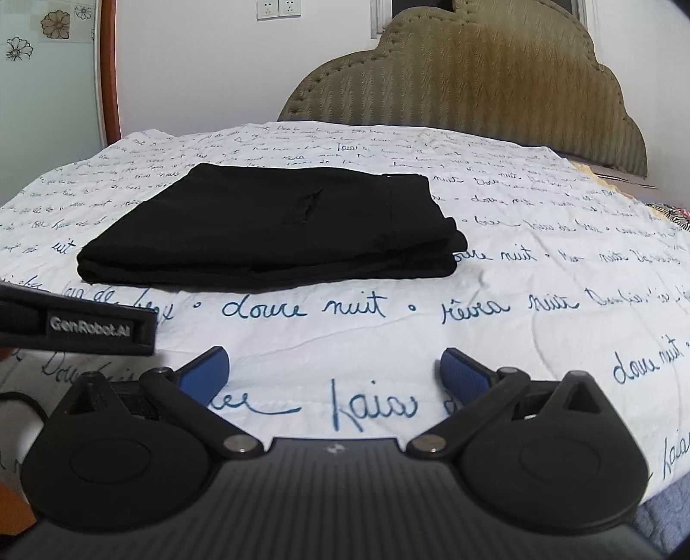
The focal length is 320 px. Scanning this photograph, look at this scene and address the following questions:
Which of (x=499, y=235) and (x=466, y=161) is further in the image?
(x=466, y=161)

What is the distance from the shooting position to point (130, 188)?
1.331 ft

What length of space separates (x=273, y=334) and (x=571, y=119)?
1681 mm

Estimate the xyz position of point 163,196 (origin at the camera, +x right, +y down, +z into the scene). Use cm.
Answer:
(-17.4, -7.8, 28.8)

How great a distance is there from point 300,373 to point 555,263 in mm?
219

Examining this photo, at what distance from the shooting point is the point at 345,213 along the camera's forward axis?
0.234 metres

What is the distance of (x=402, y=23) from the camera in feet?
3.072

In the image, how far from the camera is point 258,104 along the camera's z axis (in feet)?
3.690

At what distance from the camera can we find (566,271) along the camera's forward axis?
0.209 m

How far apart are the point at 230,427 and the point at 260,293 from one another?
0.433ft

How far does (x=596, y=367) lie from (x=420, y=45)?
50.06 inches

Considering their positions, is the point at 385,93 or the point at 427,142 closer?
the point at 427,142

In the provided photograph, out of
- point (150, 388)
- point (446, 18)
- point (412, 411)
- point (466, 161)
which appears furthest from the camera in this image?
point (446, 18)

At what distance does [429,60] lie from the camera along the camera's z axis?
3.300 feet

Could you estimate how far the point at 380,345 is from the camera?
0.505ft

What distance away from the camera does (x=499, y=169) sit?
0.482 m

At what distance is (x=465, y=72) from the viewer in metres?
1.023

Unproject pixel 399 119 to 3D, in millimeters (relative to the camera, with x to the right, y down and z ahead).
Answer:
(254, -597, 1135)

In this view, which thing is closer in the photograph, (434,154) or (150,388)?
(150,388)

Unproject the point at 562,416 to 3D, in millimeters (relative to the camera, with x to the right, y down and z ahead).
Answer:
(52, 33, 55)

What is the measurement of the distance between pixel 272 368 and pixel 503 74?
143.2cm

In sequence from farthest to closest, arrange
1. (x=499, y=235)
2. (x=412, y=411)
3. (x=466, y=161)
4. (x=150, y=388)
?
1. (x=466, y=161)
2. (x=499, y=235)
3. (x=412, y=411)
4. (x=150, y=388)

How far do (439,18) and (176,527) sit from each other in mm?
1422
